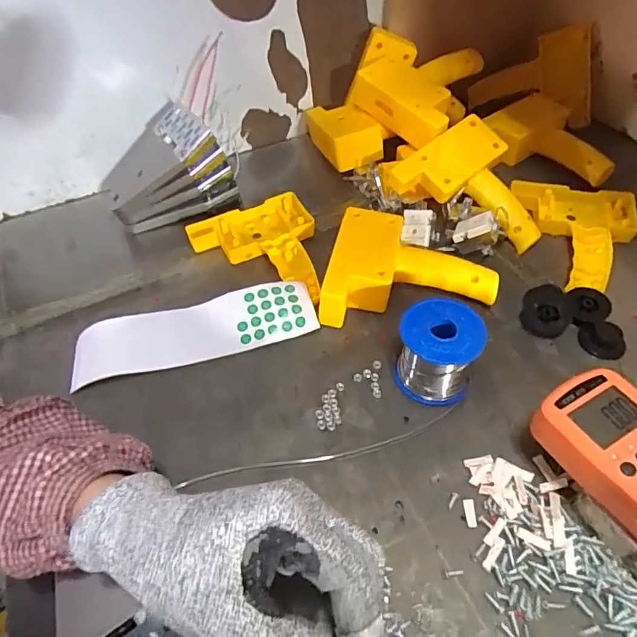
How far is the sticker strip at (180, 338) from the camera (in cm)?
43.1
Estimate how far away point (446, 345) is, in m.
0.348
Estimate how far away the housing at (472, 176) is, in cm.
51.3
